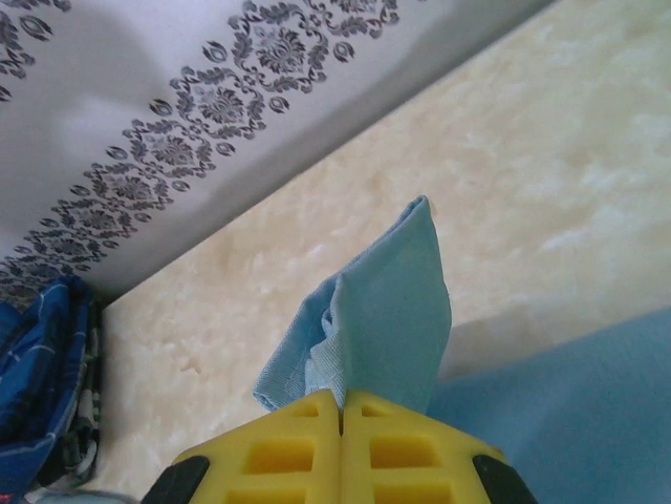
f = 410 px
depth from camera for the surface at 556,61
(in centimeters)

Depth: 21.7 cm.

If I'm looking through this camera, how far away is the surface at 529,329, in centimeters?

Somewhere near 18.4 cm.

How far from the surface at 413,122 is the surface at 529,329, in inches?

5.9 in or so.

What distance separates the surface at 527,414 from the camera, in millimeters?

161 mm.

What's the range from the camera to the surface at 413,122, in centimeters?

Its depth is about 26.6 cm.

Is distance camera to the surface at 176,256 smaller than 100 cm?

yes

